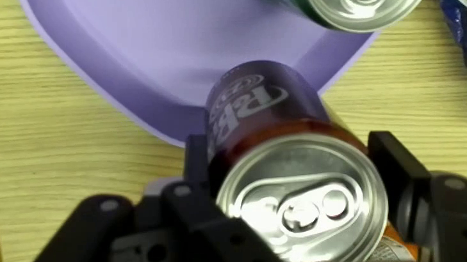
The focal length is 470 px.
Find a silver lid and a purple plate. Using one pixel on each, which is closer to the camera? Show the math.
Silver lid: pixel (303, 186), depth ≈ 13.4 cm
Purple plate: pixel (143, 13), depth ≈ 27.0 cm
Compare the depths: 13.4 < 27.0
Closer: silver lid
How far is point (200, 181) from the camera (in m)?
0.131
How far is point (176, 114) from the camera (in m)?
0.285
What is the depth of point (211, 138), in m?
0.161
